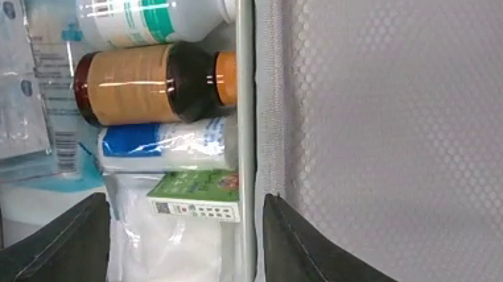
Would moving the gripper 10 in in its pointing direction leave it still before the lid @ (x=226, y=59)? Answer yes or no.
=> No
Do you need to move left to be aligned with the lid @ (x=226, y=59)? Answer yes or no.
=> No
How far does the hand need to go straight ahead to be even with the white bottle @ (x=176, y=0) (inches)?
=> 6 in
